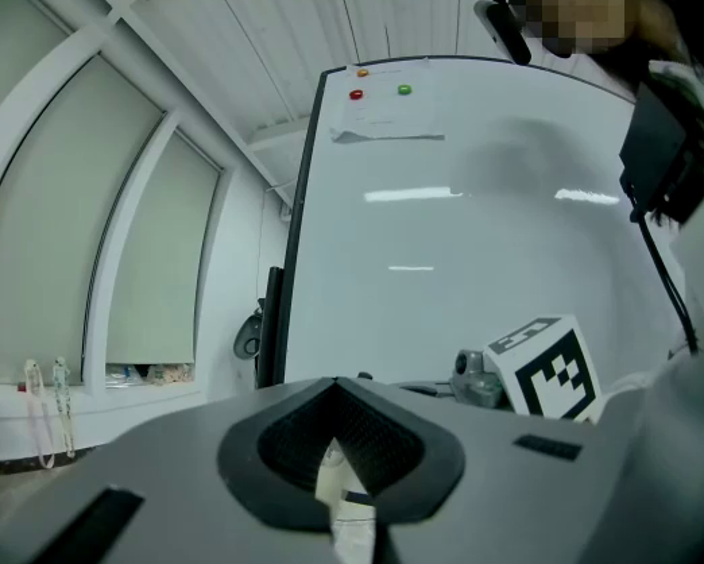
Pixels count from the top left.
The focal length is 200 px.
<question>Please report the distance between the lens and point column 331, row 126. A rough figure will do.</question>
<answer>The picture puts point column 331, row 126 at a depth of 32 cm.</answer>
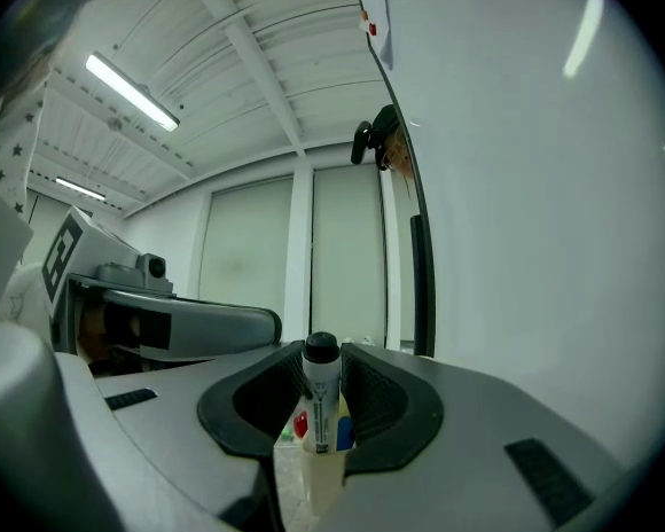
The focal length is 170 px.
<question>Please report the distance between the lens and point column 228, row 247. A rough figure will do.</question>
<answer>The picture puts point column 228, row 247 at a depth of 220 cm.</answer>
